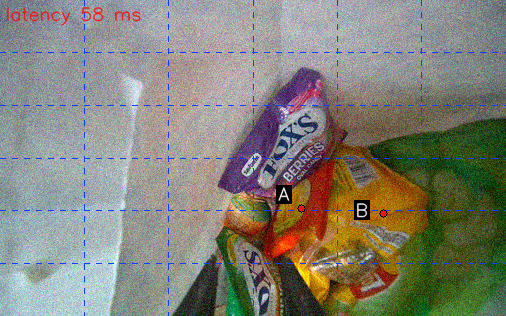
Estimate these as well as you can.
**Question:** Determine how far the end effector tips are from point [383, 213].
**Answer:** Roughly 130 mm.

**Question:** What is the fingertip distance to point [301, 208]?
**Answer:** Roughly 109 mm.

